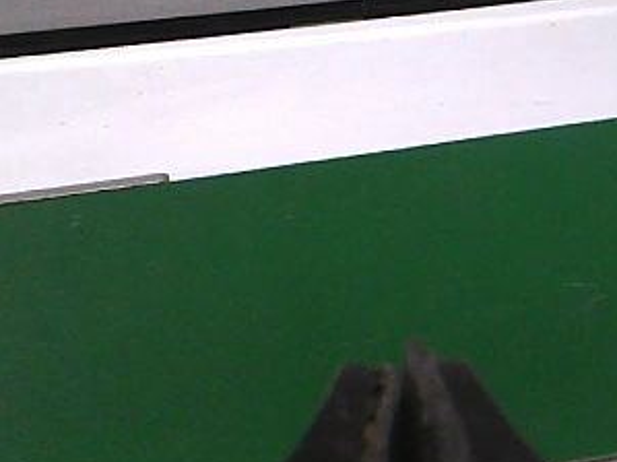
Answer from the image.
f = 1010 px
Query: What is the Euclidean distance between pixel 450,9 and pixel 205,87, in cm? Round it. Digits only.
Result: 15
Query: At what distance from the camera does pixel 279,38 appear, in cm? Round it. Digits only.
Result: 58
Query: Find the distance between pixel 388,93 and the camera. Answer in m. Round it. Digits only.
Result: 0.54
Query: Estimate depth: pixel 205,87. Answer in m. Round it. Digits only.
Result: 0.55
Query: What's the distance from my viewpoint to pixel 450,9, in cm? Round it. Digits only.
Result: 59
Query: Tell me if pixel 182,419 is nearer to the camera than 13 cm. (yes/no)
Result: no
